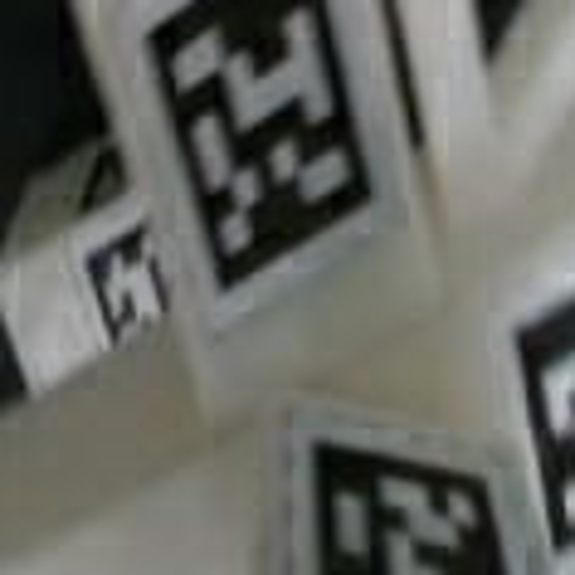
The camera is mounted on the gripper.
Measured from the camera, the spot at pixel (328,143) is 9 cm away.
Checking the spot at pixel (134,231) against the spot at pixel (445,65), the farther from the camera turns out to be the spot at pixel (134,231).
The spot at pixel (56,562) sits 10 cm from the camera.
